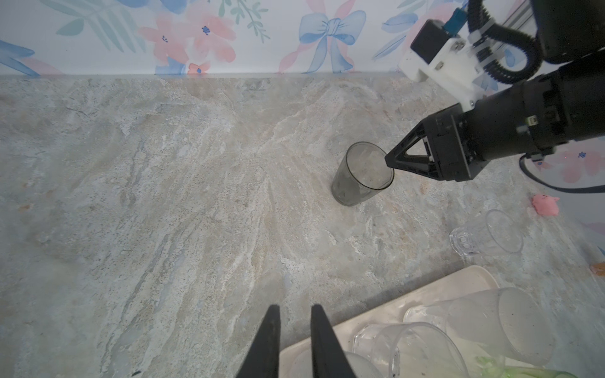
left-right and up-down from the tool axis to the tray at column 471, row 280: right 29.0 cm / down 18.9 cm
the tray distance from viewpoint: 35.0 cm
